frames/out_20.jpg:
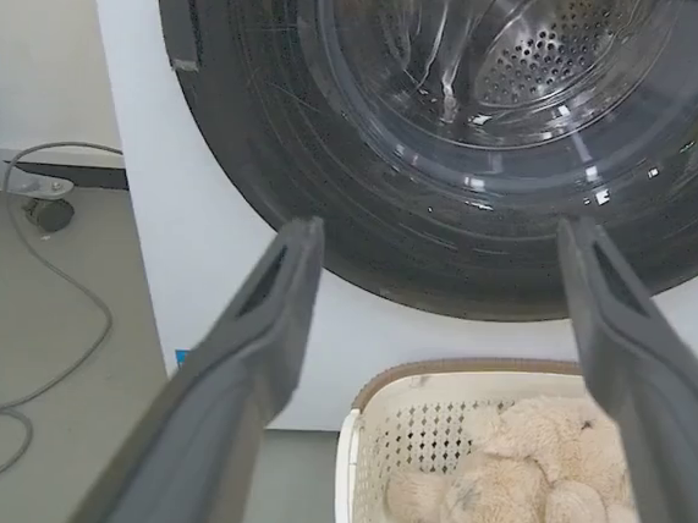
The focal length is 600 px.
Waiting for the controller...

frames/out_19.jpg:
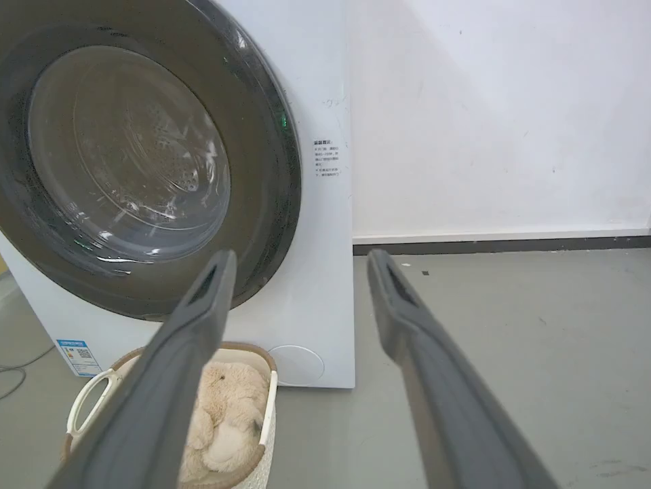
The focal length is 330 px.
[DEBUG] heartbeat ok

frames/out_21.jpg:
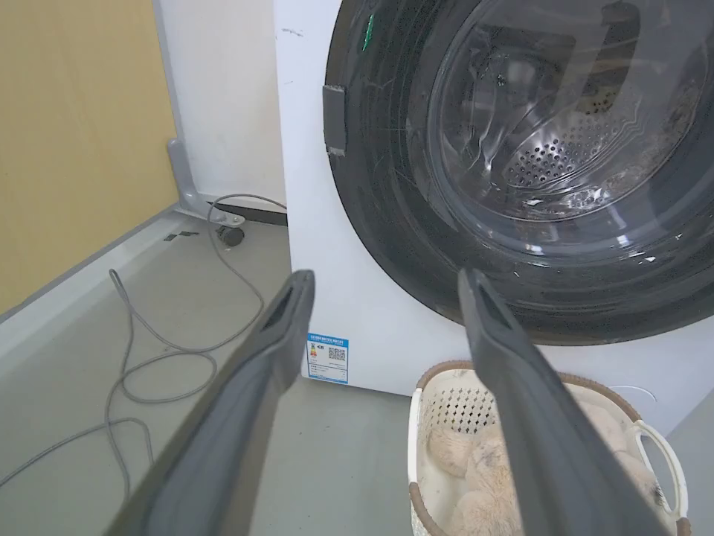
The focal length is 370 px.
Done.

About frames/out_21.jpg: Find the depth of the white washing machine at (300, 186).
About 42.7 centimeters.
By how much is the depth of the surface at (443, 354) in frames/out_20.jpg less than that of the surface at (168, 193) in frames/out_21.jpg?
42.1 centimeters.
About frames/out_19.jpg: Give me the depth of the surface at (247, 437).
About 45.2 centimeters.
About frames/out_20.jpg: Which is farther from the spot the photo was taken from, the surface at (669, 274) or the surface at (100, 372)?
The surface at (100, 372).
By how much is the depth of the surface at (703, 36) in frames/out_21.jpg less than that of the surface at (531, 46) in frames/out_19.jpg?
51.7 centimeters.
